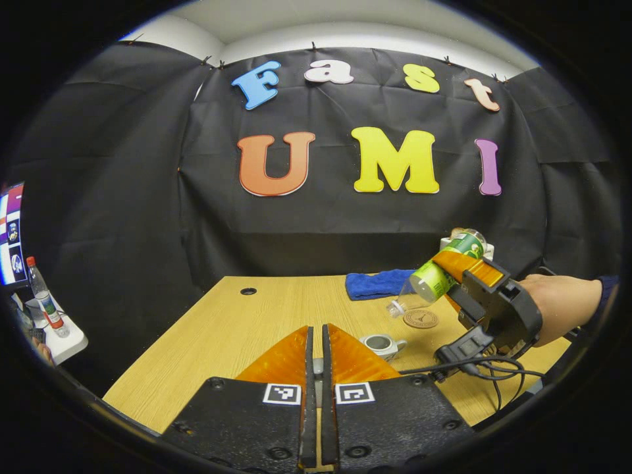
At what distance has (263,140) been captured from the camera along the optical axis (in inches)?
28.86

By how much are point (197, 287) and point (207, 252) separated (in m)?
0.182

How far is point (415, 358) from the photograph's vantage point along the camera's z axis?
280 millimetres

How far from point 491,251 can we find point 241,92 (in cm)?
123.7

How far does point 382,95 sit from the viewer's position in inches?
26.21

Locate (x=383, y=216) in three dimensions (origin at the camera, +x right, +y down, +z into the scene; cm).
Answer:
(23.6, -8.0, 70.7)

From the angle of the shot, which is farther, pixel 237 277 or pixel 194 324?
pixel 237 277

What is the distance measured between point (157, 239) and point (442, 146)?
1.161 metres

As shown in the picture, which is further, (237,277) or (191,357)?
(237,277)

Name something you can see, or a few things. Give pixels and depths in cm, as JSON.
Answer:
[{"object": "coaster", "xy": [421, 319], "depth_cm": 40.2}, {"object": "teapot", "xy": [379, 343], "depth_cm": 28.0}, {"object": "blue cloth", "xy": [376, 284], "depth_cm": 57.6}, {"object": "table", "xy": [262, 316], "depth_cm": 45.8}]

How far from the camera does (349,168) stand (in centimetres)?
71.1

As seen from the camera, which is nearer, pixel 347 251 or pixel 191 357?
pixel 191 357

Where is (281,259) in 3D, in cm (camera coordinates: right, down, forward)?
(-12.5, 9.0, 74.8)

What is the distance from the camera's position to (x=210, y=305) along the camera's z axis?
0.490 meters

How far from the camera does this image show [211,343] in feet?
1.068

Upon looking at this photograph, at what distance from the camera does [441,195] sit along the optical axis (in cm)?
67.6

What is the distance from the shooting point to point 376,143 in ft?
2.263

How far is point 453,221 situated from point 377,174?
357mm
